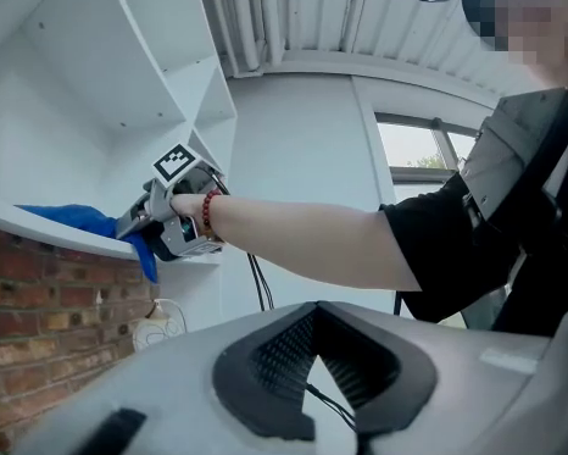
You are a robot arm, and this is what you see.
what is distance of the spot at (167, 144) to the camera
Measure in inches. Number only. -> 15.1
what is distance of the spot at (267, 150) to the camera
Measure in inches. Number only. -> 42.4
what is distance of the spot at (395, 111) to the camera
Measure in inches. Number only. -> 55.1
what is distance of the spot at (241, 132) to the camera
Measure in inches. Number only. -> 44.3
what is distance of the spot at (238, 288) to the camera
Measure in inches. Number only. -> 35.7
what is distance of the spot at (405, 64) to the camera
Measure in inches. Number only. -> 43.3
